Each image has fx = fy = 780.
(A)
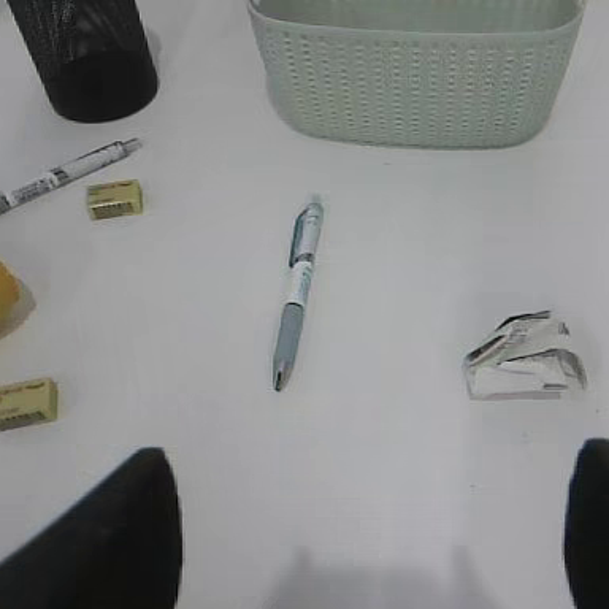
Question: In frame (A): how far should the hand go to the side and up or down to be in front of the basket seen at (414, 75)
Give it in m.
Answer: Right by 0.031 meters, then up by 0.023 meters

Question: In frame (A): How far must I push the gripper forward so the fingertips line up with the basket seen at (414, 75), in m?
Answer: 0.392 meters

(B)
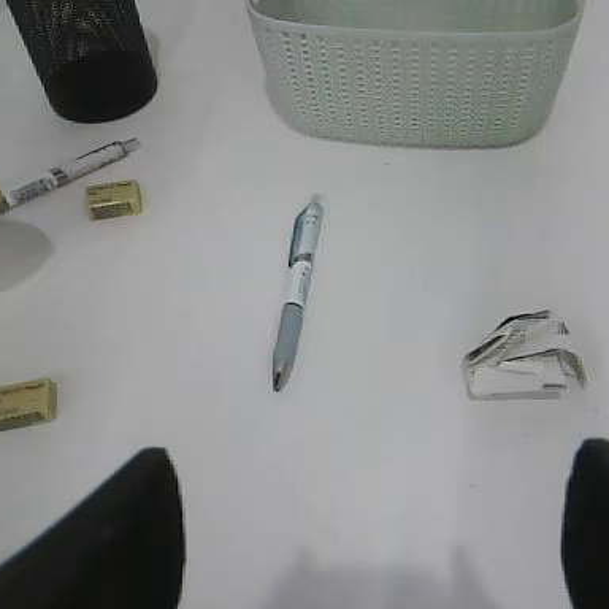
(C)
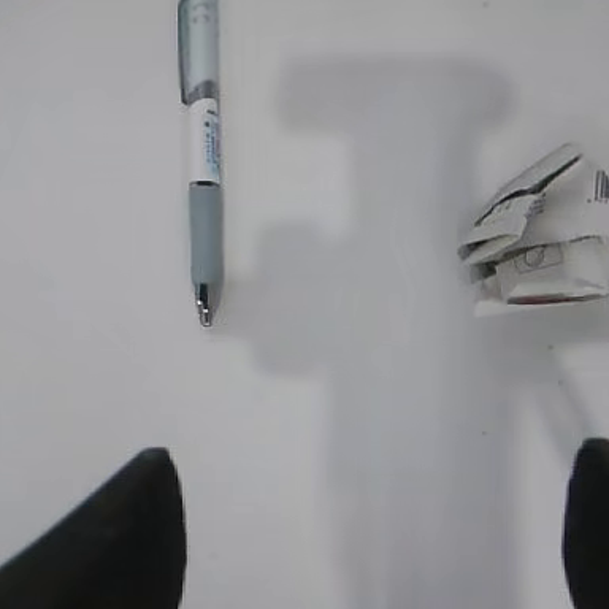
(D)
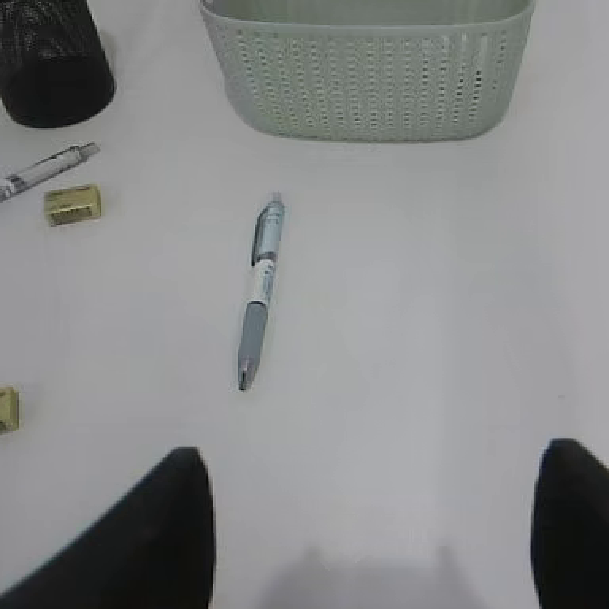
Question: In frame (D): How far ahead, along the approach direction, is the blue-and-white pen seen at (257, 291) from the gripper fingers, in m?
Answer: 0.304 meters

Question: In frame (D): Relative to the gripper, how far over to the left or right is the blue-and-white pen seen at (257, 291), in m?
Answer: Left by 0.060 meters

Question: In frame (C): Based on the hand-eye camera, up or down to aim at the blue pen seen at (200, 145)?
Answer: Up

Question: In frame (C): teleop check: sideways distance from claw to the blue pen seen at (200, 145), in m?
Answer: Left by 0.062 meters

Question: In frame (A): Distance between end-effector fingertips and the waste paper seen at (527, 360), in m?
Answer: 0.292 meters

